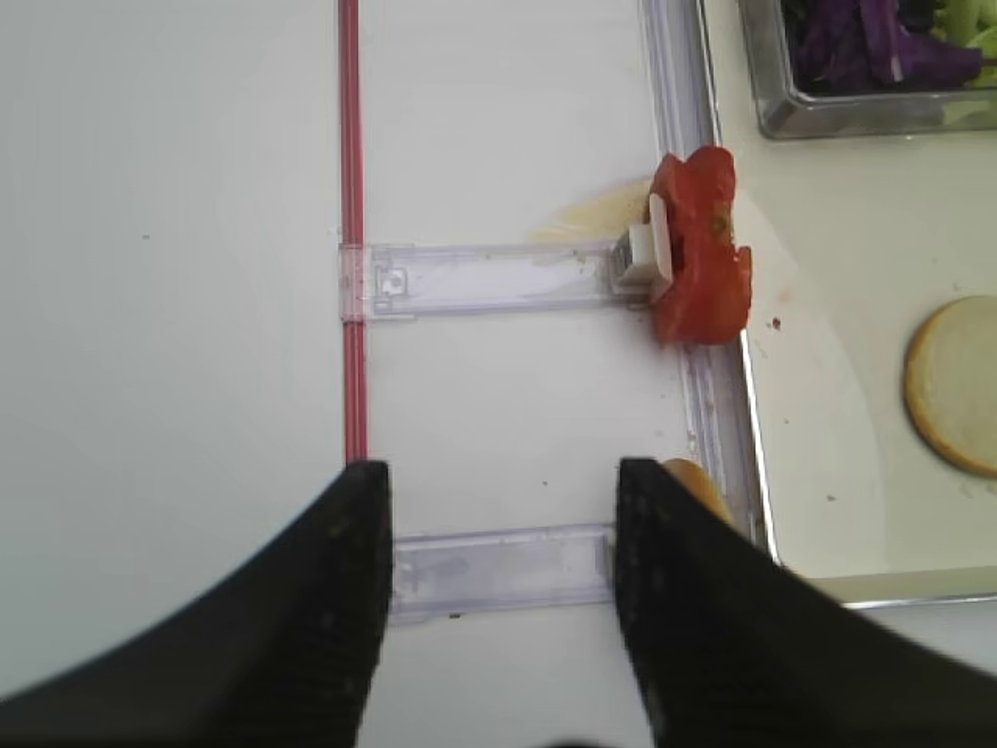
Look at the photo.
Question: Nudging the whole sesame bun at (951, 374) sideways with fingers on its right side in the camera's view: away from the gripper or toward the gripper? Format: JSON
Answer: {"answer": "toward the gripper"}

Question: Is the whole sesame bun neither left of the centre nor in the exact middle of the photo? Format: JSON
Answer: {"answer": "yes"}

